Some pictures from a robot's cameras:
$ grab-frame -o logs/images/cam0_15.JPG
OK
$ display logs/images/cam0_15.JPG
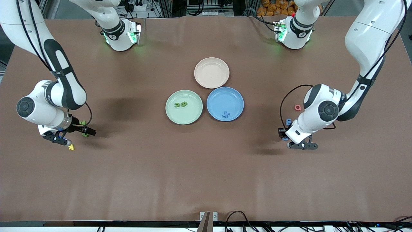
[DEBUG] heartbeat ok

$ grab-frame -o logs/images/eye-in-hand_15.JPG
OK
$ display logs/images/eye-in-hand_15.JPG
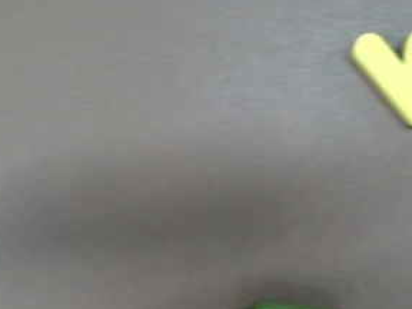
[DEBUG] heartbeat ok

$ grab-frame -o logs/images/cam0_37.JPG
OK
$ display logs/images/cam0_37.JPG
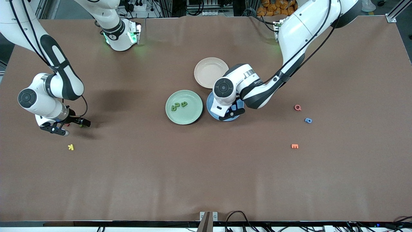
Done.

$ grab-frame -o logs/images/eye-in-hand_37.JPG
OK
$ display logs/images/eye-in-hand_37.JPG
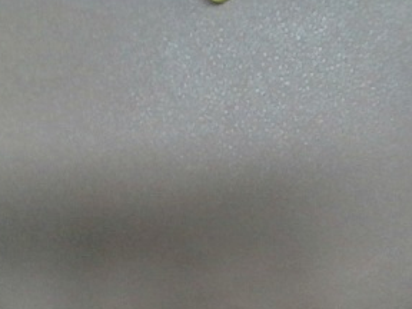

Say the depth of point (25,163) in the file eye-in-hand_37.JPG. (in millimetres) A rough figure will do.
About 154 millimetres from the camera.
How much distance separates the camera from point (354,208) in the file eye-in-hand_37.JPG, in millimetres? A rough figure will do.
The camera is 154 millimetres from point (354,208) in the file eye-in-hand_37.JPG.
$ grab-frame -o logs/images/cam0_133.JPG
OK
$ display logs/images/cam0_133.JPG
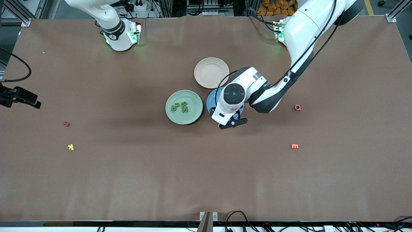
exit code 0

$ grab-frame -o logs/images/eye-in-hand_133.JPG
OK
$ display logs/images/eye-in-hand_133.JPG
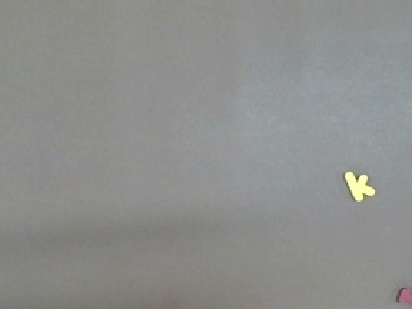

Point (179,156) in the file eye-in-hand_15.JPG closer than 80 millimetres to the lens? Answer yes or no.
no
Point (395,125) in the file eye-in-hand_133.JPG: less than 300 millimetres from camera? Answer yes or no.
no
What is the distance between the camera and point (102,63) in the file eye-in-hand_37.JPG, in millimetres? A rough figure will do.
Its depth is about 153 millimetres.
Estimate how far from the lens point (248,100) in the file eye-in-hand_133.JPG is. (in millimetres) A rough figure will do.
About 592 millimetres from the camera.
